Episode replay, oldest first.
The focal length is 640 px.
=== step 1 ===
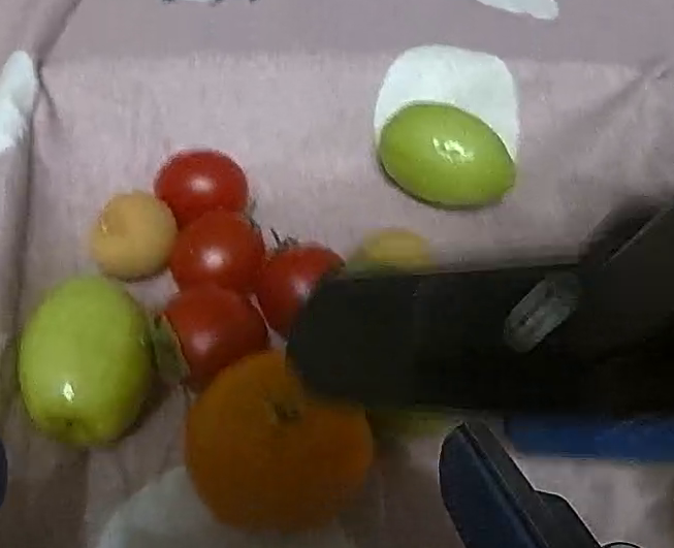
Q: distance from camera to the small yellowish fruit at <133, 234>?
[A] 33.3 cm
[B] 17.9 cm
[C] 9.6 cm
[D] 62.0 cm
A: B
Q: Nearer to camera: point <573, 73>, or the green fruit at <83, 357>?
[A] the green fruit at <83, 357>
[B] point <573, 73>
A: A
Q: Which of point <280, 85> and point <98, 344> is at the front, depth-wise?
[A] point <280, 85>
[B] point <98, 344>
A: B
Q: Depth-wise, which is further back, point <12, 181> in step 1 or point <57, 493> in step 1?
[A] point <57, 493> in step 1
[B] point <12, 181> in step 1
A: B
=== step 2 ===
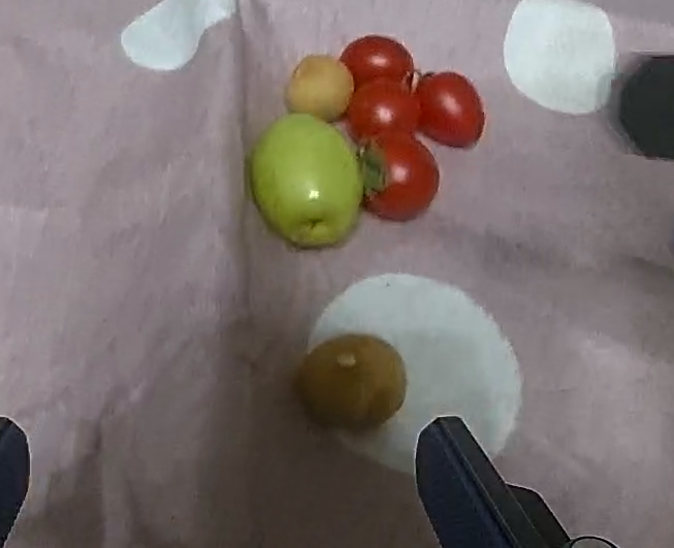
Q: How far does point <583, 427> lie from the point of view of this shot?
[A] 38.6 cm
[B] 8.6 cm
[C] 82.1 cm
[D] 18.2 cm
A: D
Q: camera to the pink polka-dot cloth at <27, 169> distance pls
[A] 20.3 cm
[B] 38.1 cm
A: A
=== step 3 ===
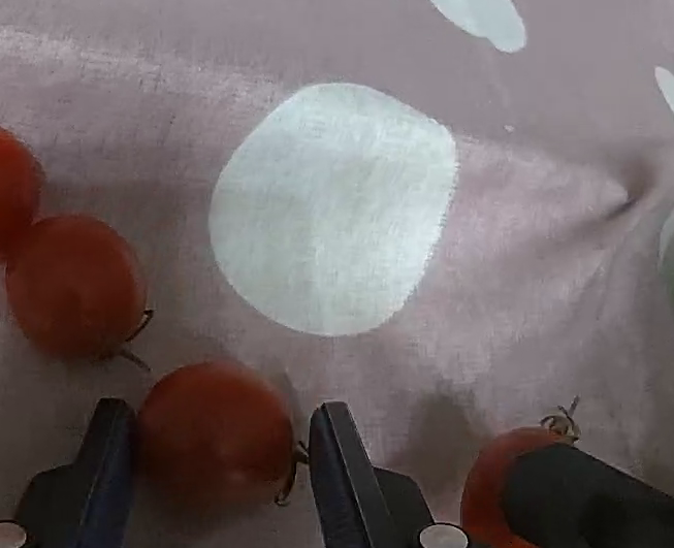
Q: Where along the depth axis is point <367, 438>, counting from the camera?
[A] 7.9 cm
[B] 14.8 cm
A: B
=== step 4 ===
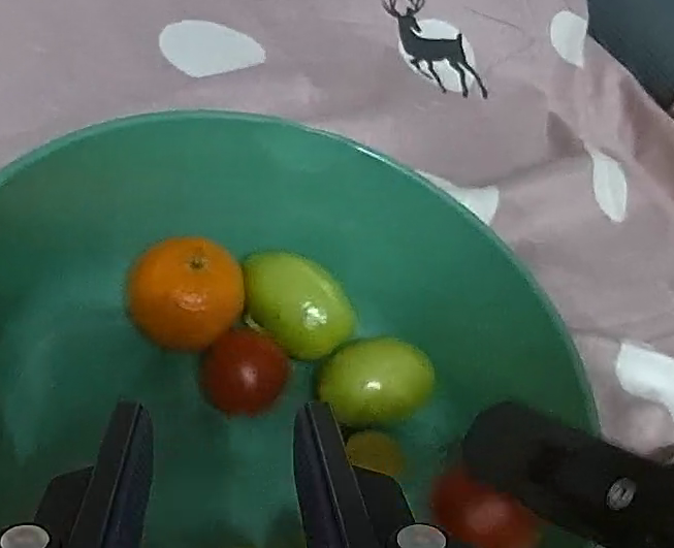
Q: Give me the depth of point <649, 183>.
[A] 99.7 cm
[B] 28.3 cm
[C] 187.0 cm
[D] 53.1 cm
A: D
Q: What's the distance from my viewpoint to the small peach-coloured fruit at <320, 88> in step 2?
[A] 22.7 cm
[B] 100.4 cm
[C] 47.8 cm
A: A
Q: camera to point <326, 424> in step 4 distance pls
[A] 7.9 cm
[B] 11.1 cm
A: B
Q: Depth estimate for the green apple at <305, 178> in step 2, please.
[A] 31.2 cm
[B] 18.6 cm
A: B
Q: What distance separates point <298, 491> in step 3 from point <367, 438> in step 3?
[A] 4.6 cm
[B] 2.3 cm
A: B
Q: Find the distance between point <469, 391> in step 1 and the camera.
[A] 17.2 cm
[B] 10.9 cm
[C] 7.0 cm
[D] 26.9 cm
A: C
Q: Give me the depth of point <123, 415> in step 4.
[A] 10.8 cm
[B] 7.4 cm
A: A
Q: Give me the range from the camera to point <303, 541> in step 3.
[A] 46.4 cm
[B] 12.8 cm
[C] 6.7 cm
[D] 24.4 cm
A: B
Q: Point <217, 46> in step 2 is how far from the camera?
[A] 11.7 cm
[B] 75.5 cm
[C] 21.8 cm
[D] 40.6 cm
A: C
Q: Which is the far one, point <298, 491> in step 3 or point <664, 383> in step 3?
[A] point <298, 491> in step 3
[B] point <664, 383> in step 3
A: B
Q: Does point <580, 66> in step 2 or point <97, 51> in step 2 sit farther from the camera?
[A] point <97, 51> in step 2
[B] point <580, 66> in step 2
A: B
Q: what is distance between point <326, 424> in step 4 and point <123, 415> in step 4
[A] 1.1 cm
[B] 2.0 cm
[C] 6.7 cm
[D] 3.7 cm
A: D
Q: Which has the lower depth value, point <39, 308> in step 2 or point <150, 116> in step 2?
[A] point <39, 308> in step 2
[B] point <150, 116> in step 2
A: A
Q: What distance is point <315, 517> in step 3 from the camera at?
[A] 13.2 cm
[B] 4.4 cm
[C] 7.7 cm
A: A
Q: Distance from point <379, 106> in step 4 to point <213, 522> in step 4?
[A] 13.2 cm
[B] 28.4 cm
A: B
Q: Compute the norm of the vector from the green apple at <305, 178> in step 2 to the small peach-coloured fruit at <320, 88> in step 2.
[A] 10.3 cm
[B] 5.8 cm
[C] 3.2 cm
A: B
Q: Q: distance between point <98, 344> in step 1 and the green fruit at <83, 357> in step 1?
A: 0.5 cm.
